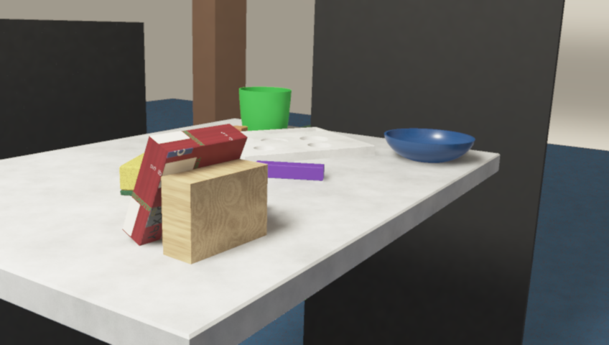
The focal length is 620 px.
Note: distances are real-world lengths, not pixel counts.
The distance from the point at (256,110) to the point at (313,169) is 32.0 cm.
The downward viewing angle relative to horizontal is 13°.
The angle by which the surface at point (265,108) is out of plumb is 5°.
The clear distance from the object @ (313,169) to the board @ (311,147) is 4.7 cm.
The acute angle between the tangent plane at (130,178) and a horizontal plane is 90°.
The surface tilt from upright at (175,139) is 66°.
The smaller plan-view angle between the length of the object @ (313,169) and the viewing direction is 85°.
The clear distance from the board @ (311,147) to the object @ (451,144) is 2.1 cm.
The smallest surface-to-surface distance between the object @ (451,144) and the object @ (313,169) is 14.4 cm.
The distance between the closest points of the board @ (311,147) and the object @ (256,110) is 1.0 cm.
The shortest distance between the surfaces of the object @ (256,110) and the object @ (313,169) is 27.3 cm.
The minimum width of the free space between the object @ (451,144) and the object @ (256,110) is 20.9 cm.
